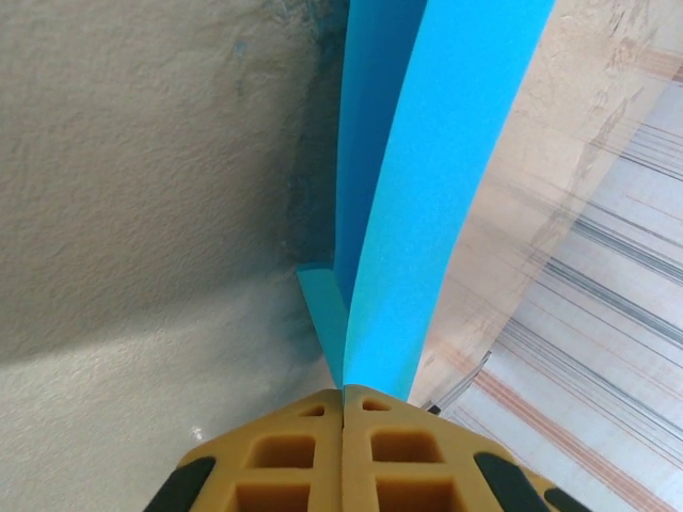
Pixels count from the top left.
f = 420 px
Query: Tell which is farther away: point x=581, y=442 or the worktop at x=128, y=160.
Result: Point x=581, y=442 is further away.
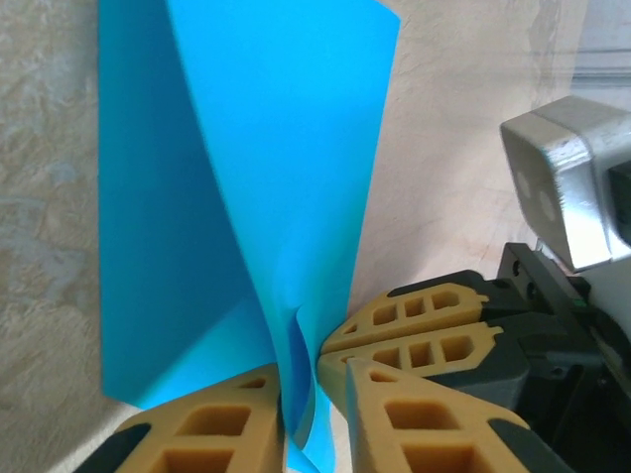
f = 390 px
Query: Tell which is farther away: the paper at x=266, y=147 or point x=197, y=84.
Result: The paper at x=266, y=147 is further away.
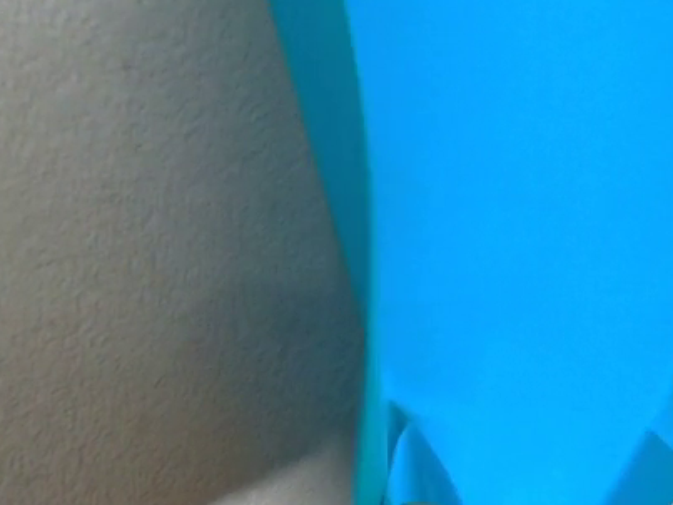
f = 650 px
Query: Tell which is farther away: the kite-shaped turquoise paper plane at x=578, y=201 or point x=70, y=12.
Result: The kite-shaped turquoise paper plane at x=578, y=201 is further away.
